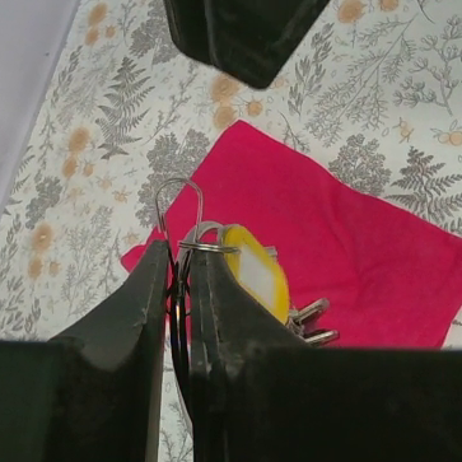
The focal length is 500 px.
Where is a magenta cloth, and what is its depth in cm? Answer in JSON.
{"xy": [397, 275], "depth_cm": 40.4}
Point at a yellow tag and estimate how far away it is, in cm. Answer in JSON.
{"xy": [256, 271], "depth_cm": 15.5}
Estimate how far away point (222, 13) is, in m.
0.089
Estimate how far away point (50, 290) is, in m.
0.648
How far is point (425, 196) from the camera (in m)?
0.429
